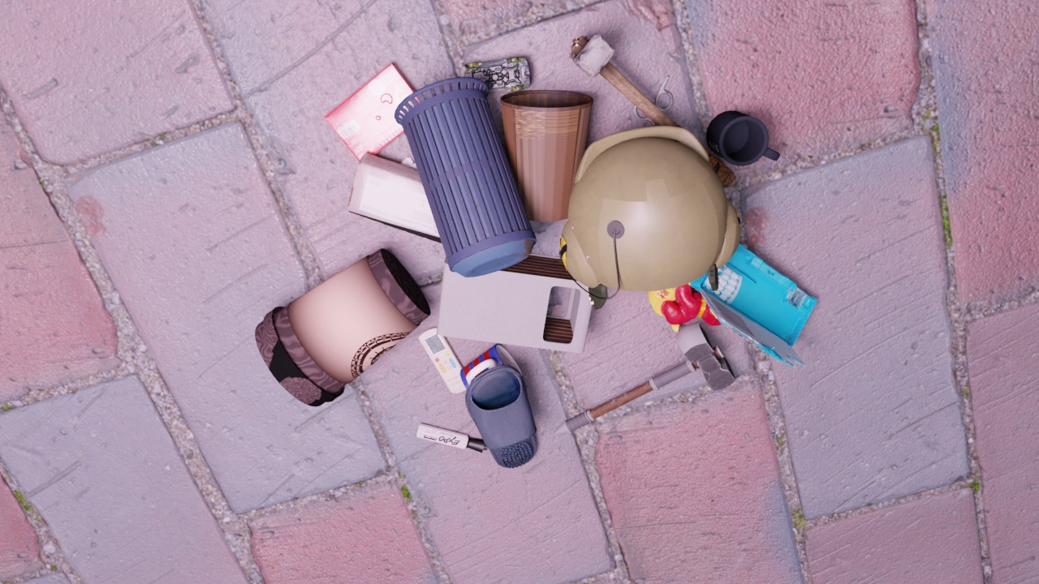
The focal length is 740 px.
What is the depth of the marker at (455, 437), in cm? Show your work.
Opposite edges: (417, 429), (486, 447)
Actual size across the view ≈ 12.4 cm
Apparent size = sqrt((486 - 417)^2 + (447 - 429)^2) = 71 px
Distance from the camera = focal length * actual size / apparent size = 740 * 12.4 / 71 = 129.2 cm
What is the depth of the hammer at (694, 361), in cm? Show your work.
Opposite edges: (558, 429), (735, 378)
Actual size across the view ≈ 31.1 cm
Apparent size = sqrt((735 - 558)^2 + (429 - 378)^2) = 184 px
Distance from the camera = focal length * actual size / apparent size = 740 * 31.1 / 184 = 125.1 cm
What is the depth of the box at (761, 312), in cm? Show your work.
Opposite edges: (689, 283), (803, 364)
Actual size across the view ≈ 21.6 cm
Apparent size = sqrt((803 - 689)^2 + (364 - 283)^2) = 140 px
Distance from the camera = focal length * actual size / apparent size = 740 * 21.6 / 140 = 114.2 cm
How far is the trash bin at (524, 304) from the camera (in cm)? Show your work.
Opposite edges: (441, 291), (592, 308)
Actual size across the view ≈ 23.8 cm
Apparent size = sqrt((592 - 441)^2 + (308 - 291)^2) = 152 px
Distance from the camera = focal length * actual size / apparent size = 740 * 23.8 / 152 = 115.9 cm
